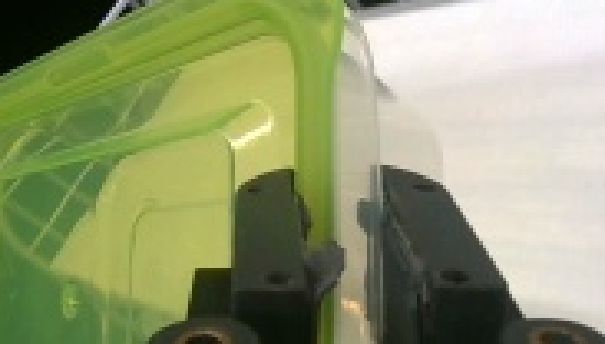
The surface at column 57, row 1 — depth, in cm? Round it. The depth is 123 cm.
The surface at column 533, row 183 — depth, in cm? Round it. The depth is 20 cm.
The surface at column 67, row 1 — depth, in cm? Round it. The depth is 124 cm.
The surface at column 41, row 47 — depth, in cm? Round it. The depth is 121 cm.
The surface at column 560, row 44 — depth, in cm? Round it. The depth is 22 cm.
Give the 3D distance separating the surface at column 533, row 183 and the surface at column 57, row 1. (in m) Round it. Estimated: 1.17 m.
